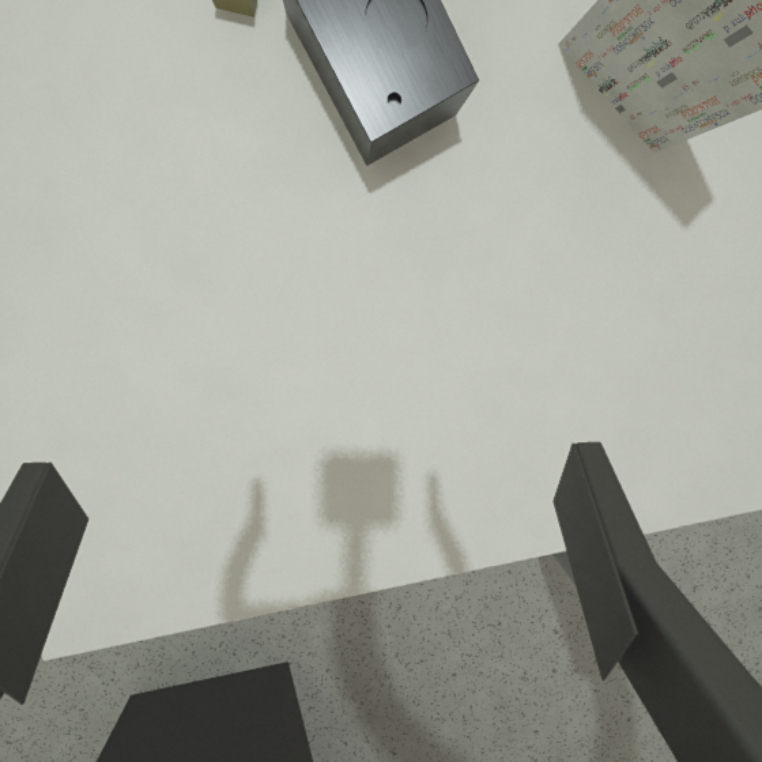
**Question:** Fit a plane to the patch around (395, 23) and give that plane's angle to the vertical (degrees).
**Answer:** 90°

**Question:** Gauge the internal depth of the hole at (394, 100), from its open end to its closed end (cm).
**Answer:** 0.9 cm

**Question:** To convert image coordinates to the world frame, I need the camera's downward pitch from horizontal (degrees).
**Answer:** 80°

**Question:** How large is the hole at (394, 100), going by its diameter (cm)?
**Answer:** 0.9 cm

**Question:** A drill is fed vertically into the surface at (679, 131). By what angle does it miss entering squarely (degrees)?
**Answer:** 90°

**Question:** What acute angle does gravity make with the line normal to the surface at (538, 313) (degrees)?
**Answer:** 0°

